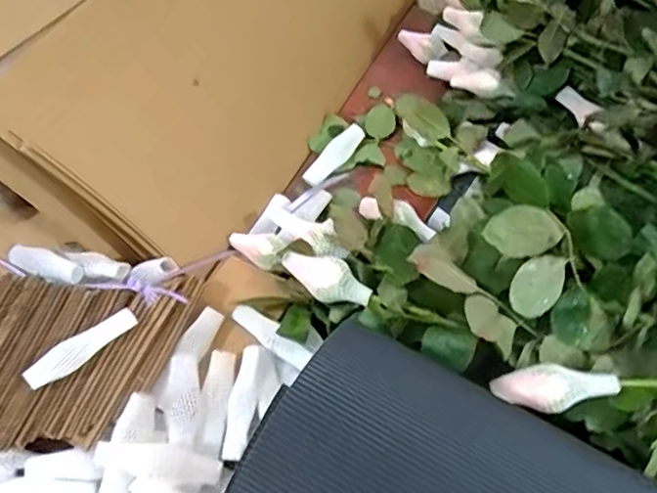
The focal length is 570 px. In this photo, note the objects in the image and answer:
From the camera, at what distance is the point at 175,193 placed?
0.601m

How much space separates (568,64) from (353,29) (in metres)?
0.259

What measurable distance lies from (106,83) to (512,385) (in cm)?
44.8

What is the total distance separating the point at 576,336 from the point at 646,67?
28.7 cm

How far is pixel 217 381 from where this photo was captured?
0.484 m

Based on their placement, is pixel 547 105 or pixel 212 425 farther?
pixel 547 105

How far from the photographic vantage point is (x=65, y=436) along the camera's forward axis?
17.45 inches

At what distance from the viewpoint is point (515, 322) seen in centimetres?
43.9

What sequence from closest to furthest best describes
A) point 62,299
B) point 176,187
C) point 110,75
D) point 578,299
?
point 578,299 < point 62,299 < point 110,75 < point 176,187

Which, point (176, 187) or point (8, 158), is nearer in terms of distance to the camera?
point (8, 158)

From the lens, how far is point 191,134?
59.1 cm

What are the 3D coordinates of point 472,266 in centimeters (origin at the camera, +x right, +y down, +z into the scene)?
(12.6, 1.7, 49.7)

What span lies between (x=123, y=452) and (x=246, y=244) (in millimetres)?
213

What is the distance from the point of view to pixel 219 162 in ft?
2.021

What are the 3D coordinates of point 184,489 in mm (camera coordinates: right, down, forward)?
(-106, 179, 418)

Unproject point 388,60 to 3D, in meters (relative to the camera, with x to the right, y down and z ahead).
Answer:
(0.081, -0.252, 0.770)

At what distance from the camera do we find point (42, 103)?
0.509 m

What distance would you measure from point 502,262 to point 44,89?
17.17 inches

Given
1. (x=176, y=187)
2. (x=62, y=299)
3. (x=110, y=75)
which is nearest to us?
(x=62, y=299)

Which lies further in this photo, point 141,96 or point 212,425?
point 141,96

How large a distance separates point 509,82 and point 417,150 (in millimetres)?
126

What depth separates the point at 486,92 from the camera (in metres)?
0.656

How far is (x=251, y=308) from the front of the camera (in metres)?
0.524
